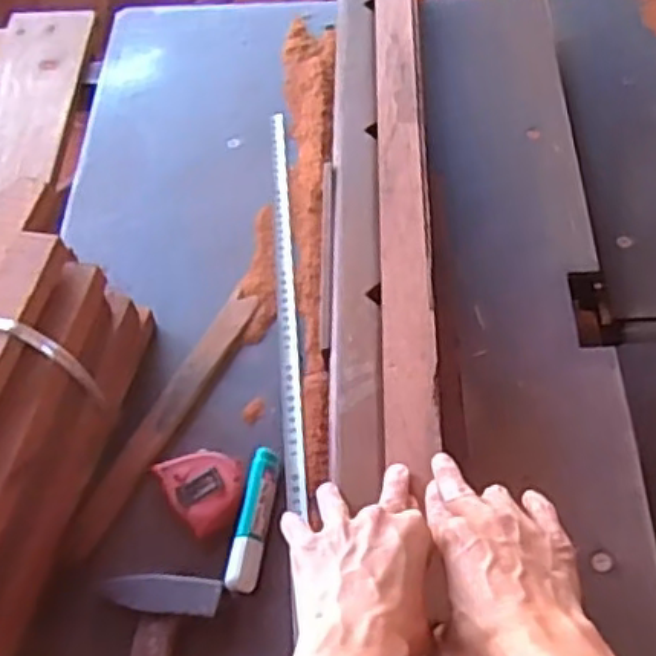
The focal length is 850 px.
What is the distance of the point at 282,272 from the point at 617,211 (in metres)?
0.34

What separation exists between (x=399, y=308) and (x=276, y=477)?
0.17 m

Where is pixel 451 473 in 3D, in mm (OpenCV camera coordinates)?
(87, 102, 597)

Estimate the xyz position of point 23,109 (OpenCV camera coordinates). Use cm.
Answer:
(-31.9, -23.2, 93.4)

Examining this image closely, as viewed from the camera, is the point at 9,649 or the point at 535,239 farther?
the point at 535,239

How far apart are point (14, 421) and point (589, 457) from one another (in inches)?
16.54

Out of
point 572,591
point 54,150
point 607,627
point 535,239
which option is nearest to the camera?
point 572,591

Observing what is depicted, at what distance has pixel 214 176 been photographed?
86.9cm

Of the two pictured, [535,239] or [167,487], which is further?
[535,239]

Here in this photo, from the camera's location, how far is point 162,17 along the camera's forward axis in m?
1.01

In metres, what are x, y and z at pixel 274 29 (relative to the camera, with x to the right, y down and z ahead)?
(-0.060, -0.340, 0.977)

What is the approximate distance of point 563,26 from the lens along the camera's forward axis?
1000mm

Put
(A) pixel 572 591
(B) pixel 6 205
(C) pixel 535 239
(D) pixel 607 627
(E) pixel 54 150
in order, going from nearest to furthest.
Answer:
(A) pixel 572 591
(D) pixel 607 627
(B) pixel 6 205
(C) pixel 535 239
(E) pixel 54 150

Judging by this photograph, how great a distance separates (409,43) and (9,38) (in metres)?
0.46

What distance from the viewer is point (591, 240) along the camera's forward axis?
2.526 feet

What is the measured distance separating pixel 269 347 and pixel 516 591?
0.33 metres

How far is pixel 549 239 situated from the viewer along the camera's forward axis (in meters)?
0.78

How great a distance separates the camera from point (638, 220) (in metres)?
0.83

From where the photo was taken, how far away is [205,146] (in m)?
0.89

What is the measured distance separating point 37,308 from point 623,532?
45.8 cm

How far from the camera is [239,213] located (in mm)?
843

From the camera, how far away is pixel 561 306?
2.407 ft

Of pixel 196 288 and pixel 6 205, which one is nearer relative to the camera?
pixel 6 205
